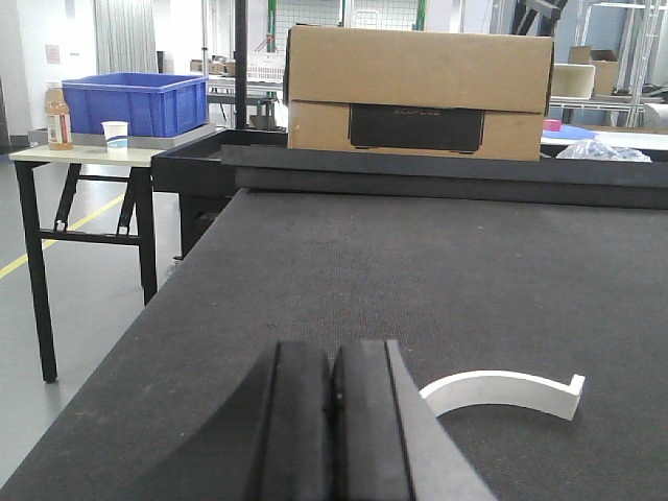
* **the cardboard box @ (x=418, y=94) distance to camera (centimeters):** 91.4
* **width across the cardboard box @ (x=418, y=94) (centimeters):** 21.4
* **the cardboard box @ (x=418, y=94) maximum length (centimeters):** 46.9
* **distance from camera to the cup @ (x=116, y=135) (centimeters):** 142.1
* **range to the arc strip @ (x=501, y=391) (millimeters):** 375
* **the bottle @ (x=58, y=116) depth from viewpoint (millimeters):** 1410
